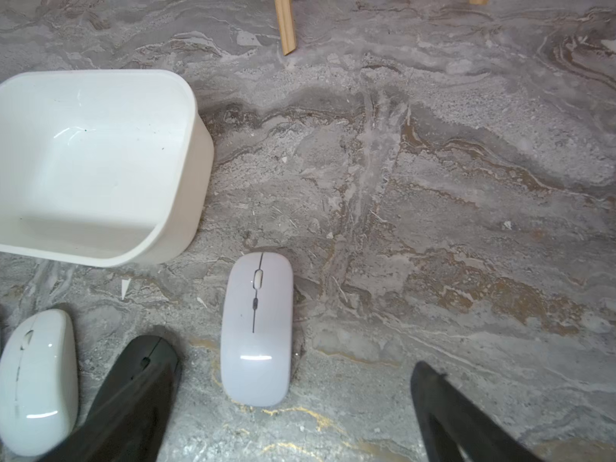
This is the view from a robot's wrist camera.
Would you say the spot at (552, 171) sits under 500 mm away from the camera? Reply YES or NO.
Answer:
YES
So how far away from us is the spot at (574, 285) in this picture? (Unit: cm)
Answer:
Estimated at 21 cm.
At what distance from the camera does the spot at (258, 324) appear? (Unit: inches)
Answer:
Somewhere near 8 in.
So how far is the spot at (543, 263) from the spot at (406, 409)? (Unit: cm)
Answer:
roughly 15 cm
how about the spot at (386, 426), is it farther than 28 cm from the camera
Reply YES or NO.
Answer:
NO
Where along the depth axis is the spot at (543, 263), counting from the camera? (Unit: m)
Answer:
About 0.22 m from the camera.
